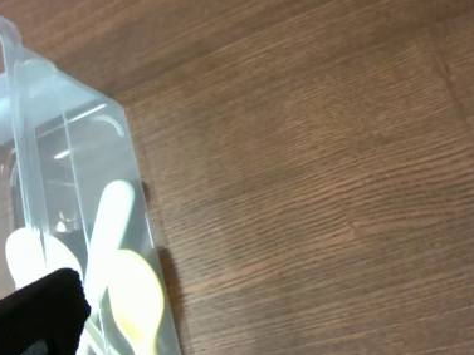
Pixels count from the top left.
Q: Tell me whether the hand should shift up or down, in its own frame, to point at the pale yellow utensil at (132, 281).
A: down
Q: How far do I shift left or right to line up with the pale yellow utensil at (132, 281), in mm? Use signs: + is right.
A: -87
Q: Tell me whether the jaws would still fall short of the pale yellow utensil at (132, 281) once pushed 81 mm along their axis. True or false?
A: true
